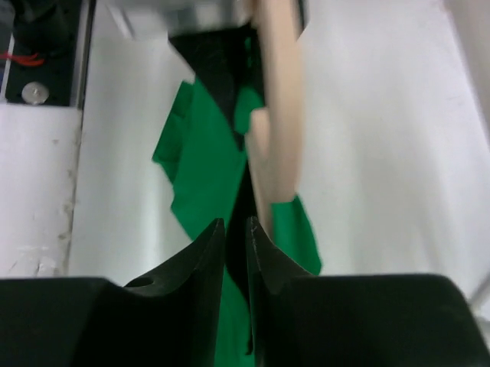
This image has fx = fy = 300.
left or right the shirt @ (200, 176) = left
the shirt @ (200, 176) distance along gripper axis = 0.155 m
